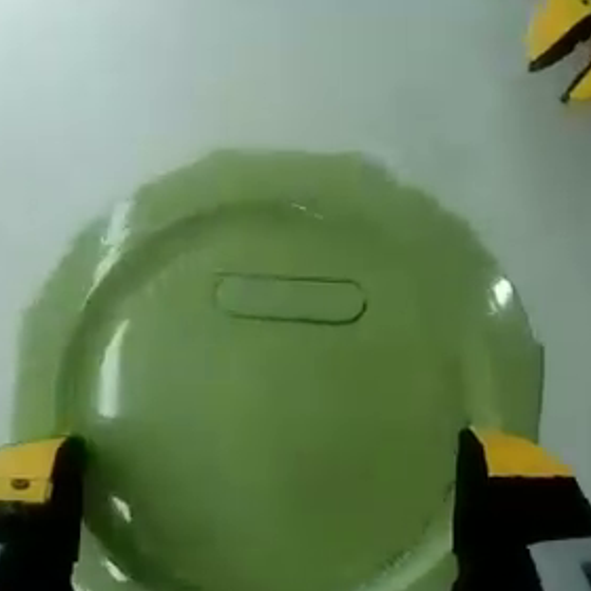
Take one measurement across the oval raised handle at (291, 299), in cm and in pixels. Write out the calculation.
True size ≈ 4.2 cm
Edge pixels: (213, 295), (365, 303)
Apparent size = sqrt((365 - 213)^2 + (303 - 295)^2) = 152 px
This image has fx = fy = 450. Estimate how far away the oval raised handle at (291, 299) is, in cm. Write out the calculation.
Depth = focal length * true size / apparent size = 450 * 4.2 / 152 = 12.4 cm
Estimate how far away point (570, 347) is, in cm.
18.8
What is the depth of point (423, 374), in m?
0.117
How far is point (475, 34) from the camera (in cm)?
23.5
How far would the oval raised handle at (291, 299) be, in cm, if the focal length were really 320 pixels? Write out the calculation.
Depth = focal length * true size / apparent size = 320 * 4.2 / 152 = 8.8 cm
